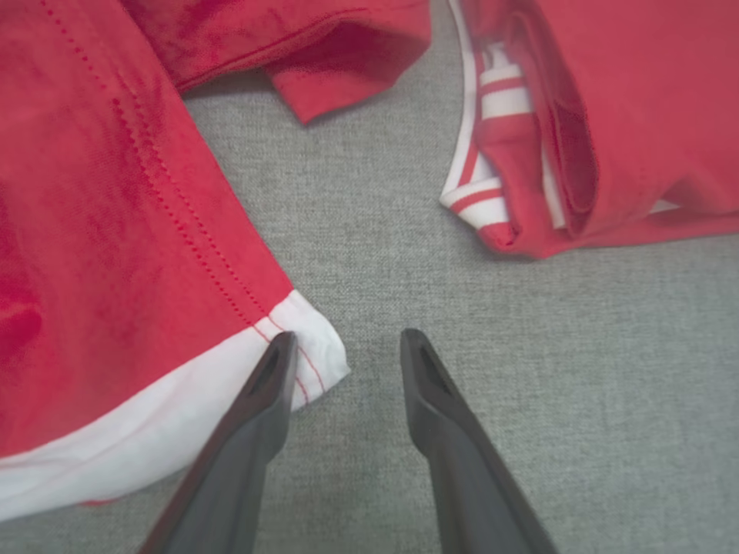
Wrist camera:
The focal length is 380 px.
Q1. I'd like to know the distance between the point at x=270, y=318 and the point at x=408, y=324. [meters] Number only.
A1. 0.040

Q2. What depth does the camera see the point at x=295, y=378 at? [meters] Number only.
A2. 0.096

Q3. Looking at this photo, what's the depth of the point at x=268, y=412? [meters] Number only.
A3. 0.075

Q4. Compared to the point at x=485, y=459, how much farther from the lens is the point at x=198, y=313? [meters] Number only.
A4. 0.034

Q5. For this image, determine the depth of the point at x=695, y=332. [meters] Number only.
A5. 0.136

Q6. From the camera, how far is the point at x=270, y=318? [meters] Number only.
A6. 0.106

Q7. How far back from the lens is the point at x=408, y=324? [meters] Number only.
A7. 0.112

